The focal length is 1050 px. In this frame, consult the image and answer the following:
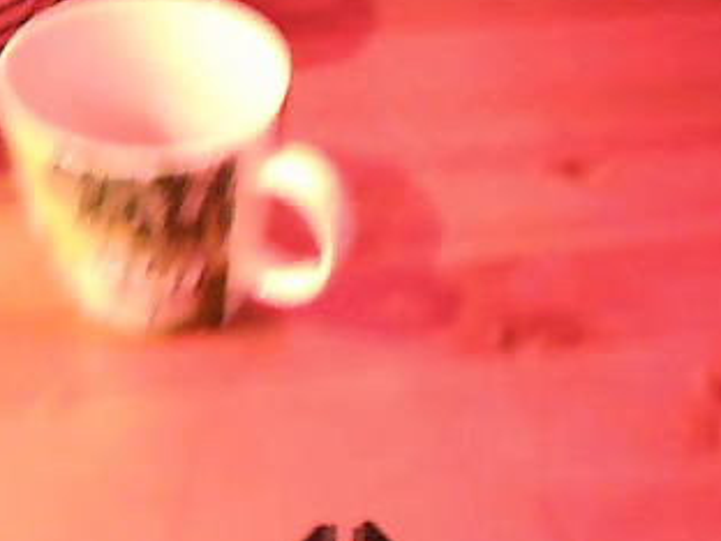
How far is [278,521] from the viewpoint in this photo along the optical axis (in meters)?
0.29

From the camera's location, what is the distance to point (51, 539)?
0.28m

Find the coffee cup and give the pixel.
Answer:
(151, 153)

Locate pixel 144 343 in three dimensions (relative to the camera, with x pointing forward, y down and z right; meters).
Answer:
(0.327, 0.023, -0.068)

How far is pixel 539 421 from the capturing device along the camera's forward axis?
1.060 feet

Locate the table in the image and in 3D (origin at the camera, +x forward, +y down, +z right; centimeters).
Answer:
[664,456], at (31.9, 5.6, 9.0)

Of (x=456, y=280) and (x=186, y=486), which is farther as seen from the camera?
(x=456, y=280)

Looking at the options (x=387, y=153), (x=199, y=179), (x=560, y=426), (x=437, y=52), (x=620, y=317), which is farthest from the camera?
(x=437, y=52)

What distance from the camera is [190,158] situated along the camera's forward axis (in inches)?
10.60

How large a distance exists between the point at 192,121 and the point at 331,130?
0.257 ft

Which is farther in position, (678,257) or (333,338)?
(678,257)

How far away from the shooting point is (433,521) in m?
0.29

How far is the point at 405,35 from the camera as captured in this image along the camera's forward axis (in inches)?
18.24

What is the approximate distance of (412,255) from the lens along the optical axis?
36.8cm

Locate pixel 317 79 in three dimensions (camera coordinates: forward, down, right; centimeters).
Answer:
(43.5, -7.8, -1.8)

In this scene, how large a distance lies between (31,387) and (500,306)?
0.507ft

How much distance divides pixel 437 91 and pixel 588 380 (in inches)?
6.03

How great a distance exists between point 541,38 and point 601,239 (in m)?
0.13

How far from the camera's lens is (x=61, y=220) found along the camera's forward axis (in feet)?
0.96
